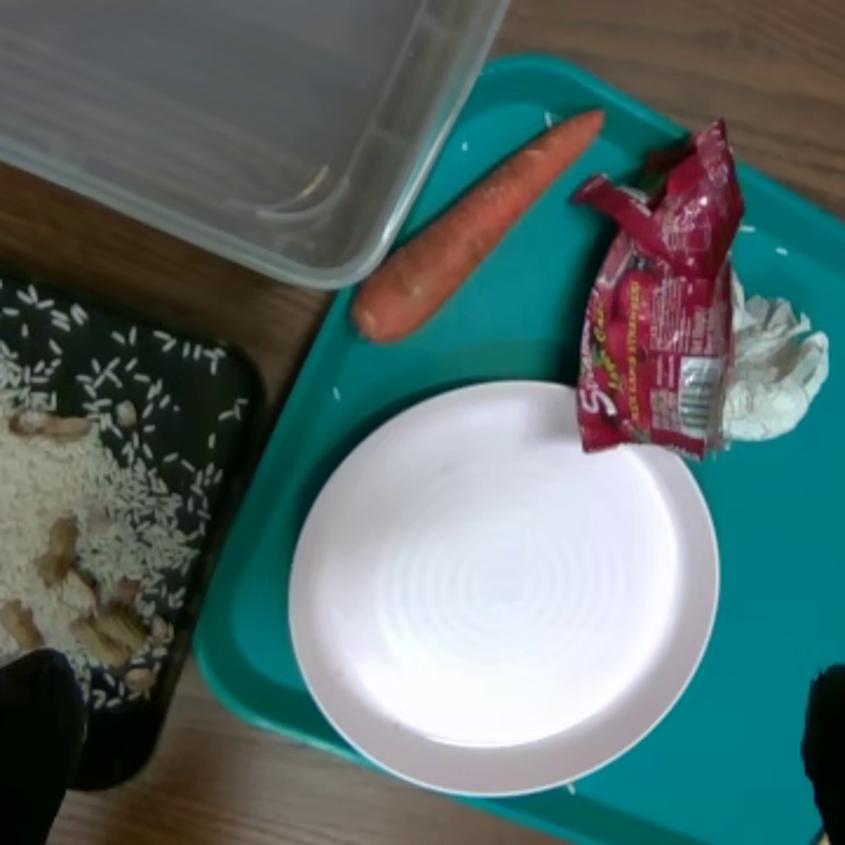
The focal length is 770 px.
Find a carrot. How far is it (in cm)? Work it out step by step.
Pixel: (426, 271)
Edge pixels: (362, 334), (583, 113)
Size in the image = √((583 − 362)² + (334 − 113)²) = 313 px
True size ≈ 12.4 cm
Depth = focal length × true size / size in the image = 770 × 12.4 / 313 = 30.5 cm
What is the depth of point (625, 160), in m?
0.323
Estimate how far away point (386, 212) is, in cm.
21.1
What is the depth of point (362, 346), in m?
0.321
